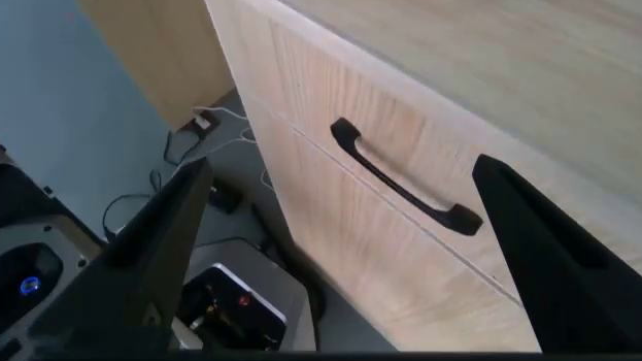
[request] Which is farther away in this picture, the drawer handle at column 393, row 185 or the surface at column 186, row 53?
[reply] surface at column 186, row 53
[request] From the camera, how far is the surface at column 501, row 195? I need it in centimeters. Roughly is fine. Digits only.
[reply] 10
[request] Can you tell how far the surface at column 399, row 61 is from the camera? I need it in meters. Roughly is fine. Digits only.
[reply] 0.21
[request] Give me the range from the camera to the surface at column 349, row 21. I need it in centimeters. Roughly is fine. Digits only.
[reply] 22
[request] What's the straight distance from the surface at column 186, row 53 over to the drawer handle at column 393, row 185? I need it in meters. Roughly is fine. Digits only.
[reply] 1.11
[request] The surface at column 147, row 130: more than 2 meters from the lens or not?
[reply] Nope.
